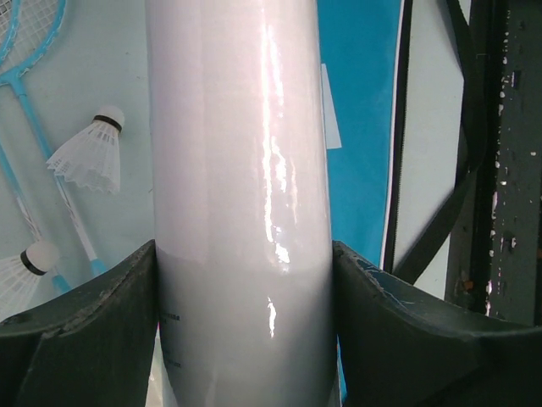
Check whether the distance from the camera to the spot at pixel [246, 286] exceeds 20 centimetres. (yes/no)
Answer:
No.
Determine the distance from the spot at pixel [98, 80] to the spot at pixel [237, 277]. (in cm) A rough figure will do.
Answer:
33 centimetres.
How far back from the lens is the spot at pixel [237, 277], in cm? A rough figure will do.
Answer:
11 centimetres.
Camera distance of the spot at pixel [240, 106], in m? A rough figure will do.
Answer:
0.11 metres.
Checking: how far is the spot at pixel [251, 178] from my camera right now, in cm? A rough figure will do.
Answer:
11 centimetres.
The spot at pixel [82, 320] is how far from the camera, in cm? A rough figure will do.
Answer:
7 centimetres.
